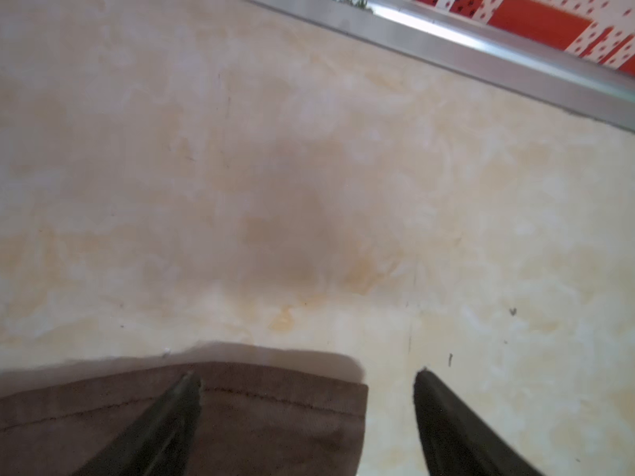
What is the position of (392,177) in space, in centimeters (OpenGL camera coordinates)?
(4.5, 3.4, -16.4)

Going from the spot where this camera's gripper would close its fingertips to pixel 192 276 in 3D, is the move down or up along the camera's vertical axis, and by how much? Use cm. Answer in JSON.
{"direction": "up", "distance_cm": 3.1}

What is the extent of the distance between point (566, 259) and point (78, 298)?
282mm

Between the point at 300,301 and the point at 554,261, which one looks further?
the point at 554,261

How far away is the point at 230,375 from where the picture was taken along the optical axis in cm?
13.5

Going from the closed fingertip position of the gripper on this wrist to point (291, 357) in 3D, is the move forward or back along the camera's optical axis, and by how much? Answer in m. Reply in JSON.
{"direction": "forward", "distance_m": 0.047}

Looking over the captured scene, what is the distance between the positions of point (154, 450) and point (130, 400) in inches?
2.99

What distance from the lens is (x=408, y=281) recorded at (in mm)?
158

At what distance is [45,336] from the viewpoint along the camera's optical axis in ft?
0.408

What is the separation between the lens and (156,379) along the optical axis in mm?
129

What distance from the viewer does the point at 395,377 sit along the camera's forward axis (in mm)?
150

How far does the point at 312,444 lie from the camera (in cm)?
13.8

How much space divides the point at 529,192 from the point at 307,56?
0.162 m

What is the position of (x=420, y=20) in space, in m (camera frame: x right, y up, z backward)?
(0.078, 0.156, -0.207)

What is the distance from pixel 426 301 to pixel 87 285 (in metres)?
0.182

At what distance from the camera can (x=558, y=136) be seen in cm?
18.6

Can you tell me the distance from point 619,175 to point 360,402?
224 mm

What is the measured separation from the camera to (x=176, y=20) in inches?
6.03

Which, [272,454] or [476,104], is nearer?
[272,454]

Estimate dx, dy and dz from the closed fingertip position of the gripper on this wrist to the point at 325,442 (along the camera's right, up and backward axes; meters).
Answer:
(0.008, -0.049, -0.043)

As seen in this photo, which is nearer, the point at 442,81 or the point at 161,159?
the point at 161,159

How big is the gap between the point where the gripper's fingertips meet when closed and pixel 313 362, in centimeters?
5.0

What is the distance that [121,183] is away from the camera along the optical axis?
0.453 ft

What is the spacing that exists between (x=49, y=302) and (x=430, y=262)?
20.3cm

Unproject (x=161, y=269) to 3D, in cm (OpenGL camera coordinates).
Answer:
(-8.2, -1.5, -13.7)
